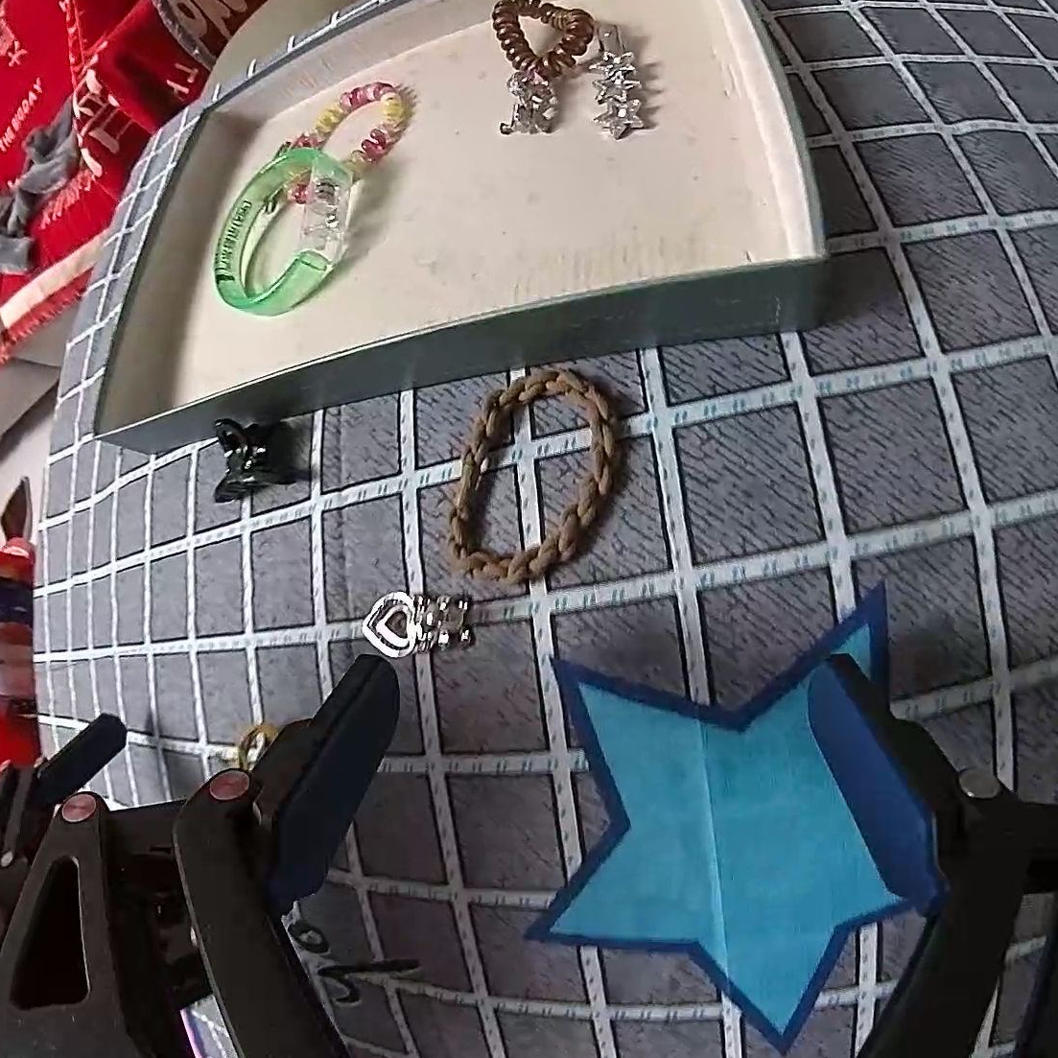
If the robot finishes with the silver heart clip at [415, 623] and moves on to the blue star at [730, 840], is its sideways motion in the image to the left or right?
right

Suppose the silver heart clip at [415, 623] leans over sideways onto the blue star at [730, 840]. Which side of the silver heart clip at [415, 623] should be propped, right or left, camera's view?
right

